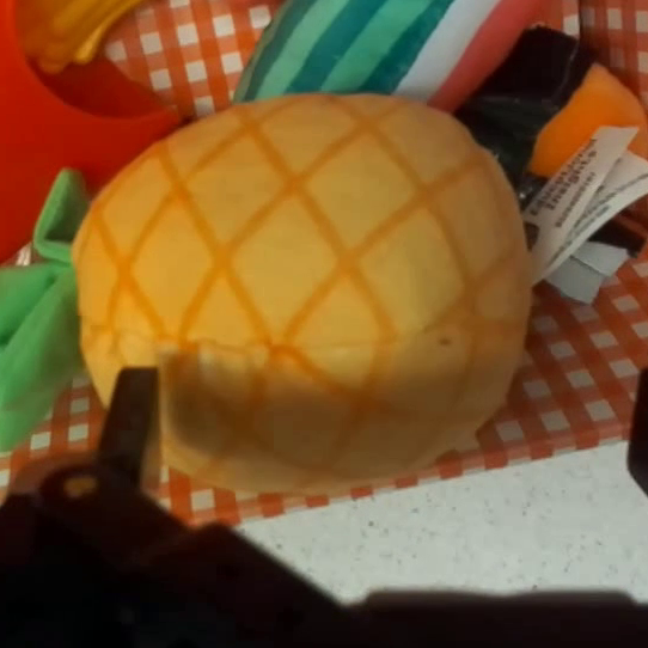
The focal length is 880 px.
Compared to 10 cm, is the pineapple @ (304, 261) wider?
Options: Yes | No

No

